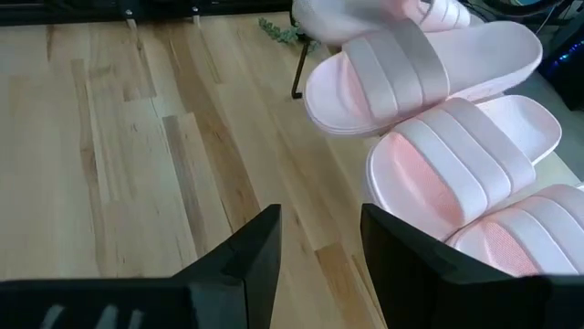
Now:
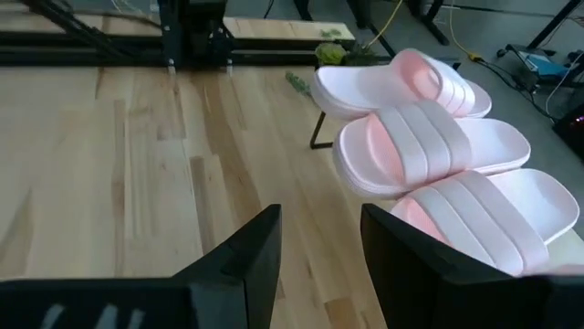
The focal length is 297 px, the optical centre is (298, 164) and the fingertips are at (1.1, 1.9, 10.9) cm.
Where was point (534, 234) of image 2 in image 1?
[521, 155]
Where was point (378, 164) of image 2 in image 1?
[349, 106]
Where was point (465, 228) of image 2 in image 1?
[455, 158]
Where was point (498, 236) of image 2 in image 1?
[488, 162]
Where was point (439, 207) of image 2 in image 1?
[426, 139]
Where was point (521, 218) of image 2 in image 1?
[509, 141]
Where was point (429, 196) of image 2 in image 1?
[415, 128]
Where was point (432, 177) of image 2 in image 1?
[405, 111]
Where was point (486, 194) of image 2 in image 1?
[474, 121]
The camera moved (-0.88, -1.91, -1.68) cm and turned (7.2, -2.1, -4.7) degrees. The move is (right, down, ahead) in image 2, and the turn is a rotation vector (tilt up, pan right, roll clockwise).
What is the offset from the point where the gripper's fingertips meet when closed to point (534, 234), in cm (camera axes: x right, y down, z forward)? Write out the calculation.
In image 1: (521, 155)
Lens distortion: small
With the camera's turn undone = (521, 155) rotated by (-7.2, 2.1, 4.7) degrees = (539, 212)
Shift in y = 212 - 234 = -22 px
Pixels from centre = 212 - 164 = 48 px
Depth = (focal length · move down - pixels from centre · move ahead) / shift = (297 · (-1.91) - 48 · (-1.68)) / (-22) = (-567.27 - (-80.64)) / (-22) = -486.63 / (-22) = 22.1 cm
Right of the camera ≈ 17.8 cm
Down from the camera ≈ 5.3 cm
From the fingertips = (right, down, depth) - fingertips = (17.8, 5.3, 22.1) - (1.1, 1.9, 10.9) = (16.7, 3.4, 11.2) cm
Between the fingers? no
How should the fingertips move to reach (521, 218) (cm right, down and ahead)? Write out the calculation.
In image 1: (509, 141)
Lens distortion: small
With the camera's turn undone = (509, 141) rotated by (-7.2, 2.1, 4.7) degrees = (526, 197)
Shift in y = 197 - 218 = -21 px
Pixels from centre = 197 - 164 = 33 px
Depth = (focal length · move down - pixels from centre · move ahead) / shift = (297 · (-1.91) - 33 · (-1.68)) / (-21) = (-567.27 - (-55.44)) / (-21) = -511.83 / (-21) = 24.4 cm
Right of the camera ≈ 18.6 cm
Down from the camera ≈ 4.5 cm
From the fingertips = (right, down, depth) - fingertips = (18.6, 4.5, 24.4) - (1.1, 1.9, 10.9) = (17.5, 2.6, 13.5) cm
Between the fingers? no
